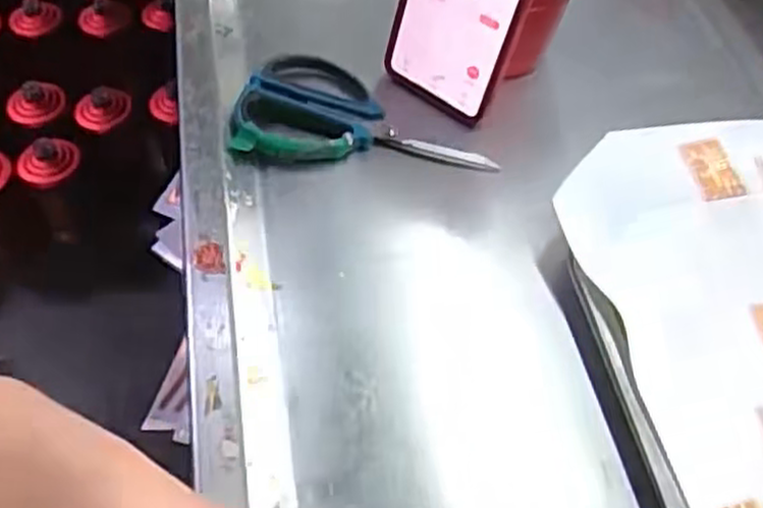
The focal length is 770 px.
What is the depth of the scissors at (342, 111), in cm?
49.6
